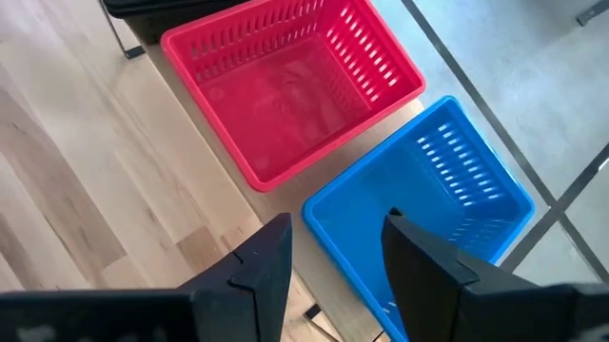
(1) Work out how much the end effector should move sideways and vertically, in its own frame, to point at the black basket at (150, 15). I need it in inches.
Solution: left by 5, up by 3
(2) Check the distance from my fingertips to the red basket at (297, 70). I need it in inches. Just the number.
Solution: 8
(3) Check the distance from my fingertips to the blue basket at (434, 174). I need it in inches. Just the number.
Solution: 8
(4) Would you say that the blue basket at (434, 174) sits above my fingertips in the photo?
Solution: yes
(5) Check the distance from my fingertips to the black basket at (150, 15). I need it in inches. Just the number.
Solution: 9
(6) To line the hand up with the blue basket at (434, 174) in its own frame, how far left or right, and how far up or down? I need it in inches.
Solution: right by 4, down by 2
